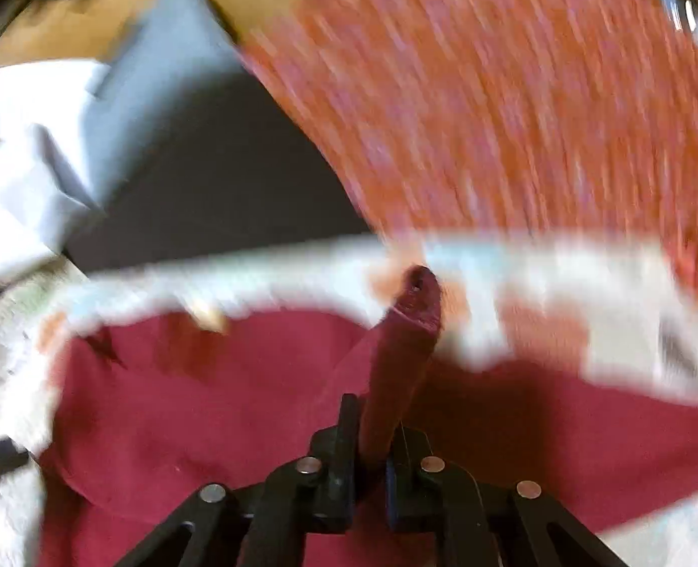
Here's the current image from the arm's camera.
**Estimate the distance that separates the surface at <539, 103> and the surface at <444, 415>. Give it in inches. Leave out the unit.**
12.2

**Hey, which is nearer the camera, the surface at <444, 415> or the surface at <539, 103>?**
surface at <444, 415>

**Give an estimate of the distance between the surface at <146, 394> and the surface at <316, 347>. Give it in inches. Leave out the unit.**
6.5

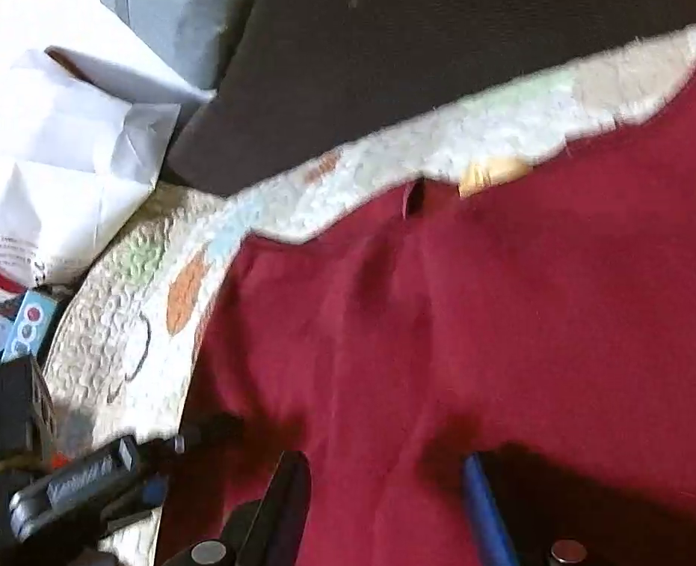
**Estimate the distance that separates the surface at <99, 223> and the surface at <99, 227>. Give it in inches. Leave out the unit.**
0.3

**Hey, which is nearer the camera, the surface at <537, 194> or the surface at <436, 483>?**
surface at <436, 483>

**Give an estimate of the distance between the surface at <537, 194> and the surface at <665, 92>. Give it in inches. Leave out the unit.**
4.4

